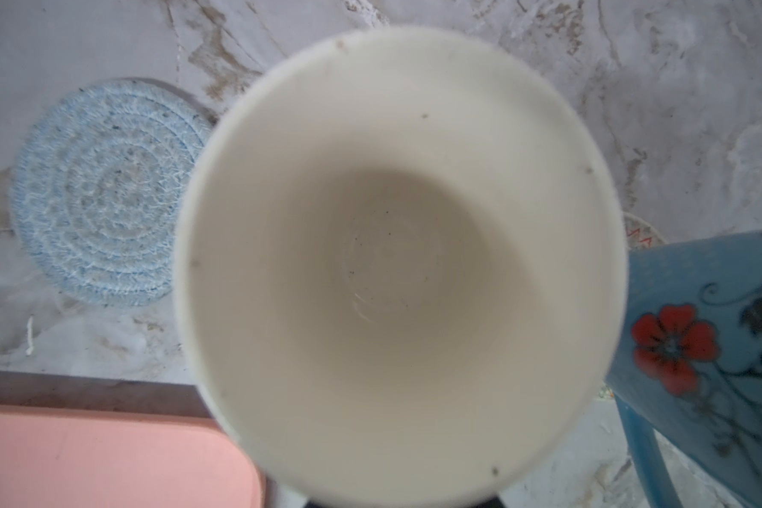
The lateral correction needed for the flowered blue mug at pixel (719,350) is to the right.
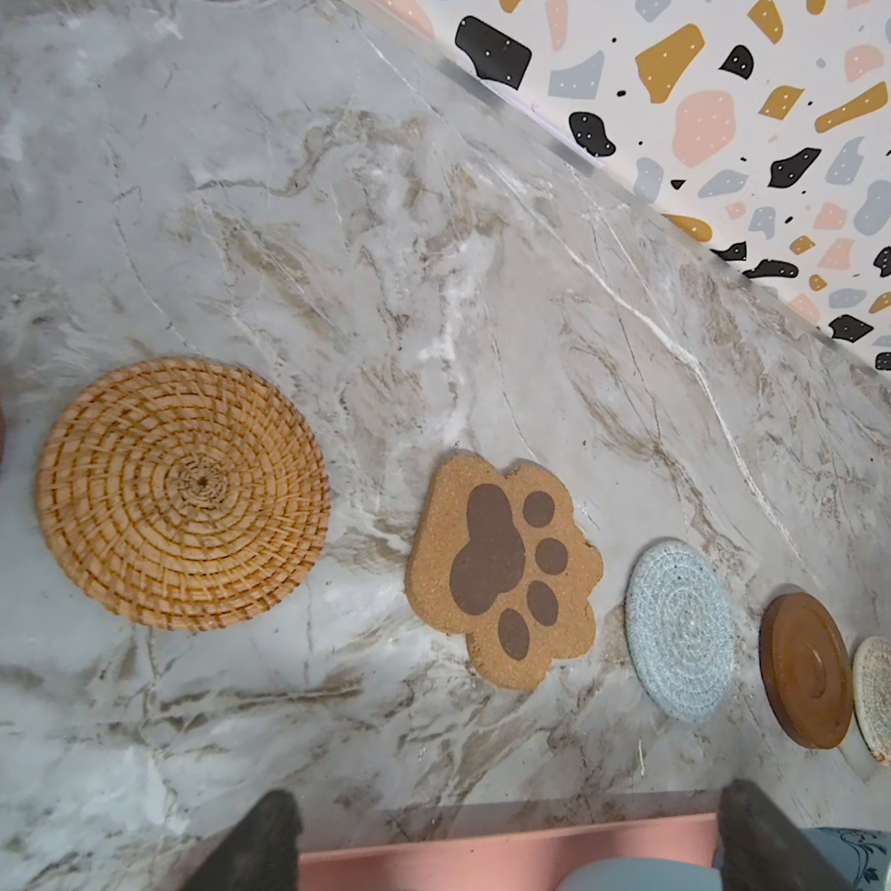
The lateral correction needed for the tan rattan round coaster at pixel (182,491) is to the left.
